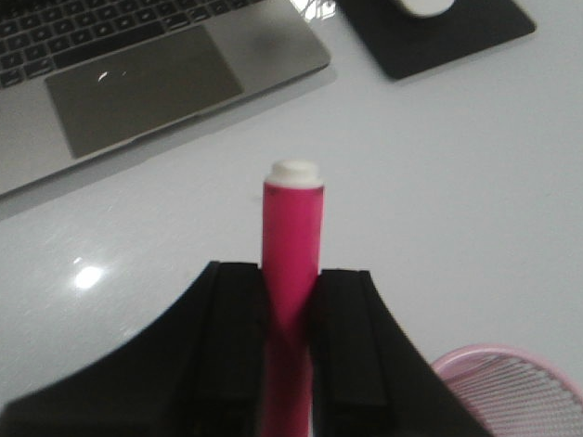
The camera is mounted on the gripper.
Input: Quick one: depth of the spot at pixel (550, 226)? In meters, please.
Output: I'd say 0.339 m.
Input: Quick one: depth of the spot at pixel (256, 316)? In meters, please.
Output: I'd say 0.096 m.
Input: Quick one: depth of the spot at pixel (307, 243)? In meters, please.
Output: I'd say 0.106 m.
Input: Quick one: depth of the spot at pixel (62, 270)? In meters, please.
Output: I'd say 0.305 m.
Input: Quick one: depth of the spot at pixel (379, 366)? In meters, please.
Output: I'd say 0.082 m.
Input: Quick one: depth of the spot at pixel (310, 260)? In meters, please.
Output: I'd say 0.109 m.
